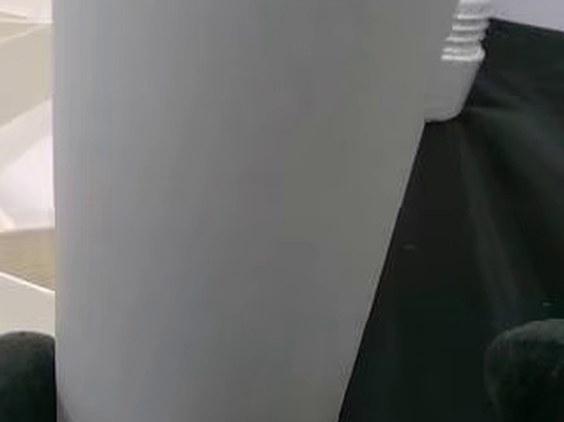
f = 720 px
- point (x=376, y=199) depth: 6.8 centimetres
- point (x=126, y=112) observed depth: 6.1 centimetres
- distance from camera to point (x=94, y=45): 6.1 centimetres
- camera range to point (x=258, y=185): 6.1 centimetres
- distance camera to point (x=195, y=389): 6.9 centimetres
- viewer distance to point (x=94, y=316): 7.1 centimetres
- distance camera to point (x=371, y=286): 7.9 centimetres
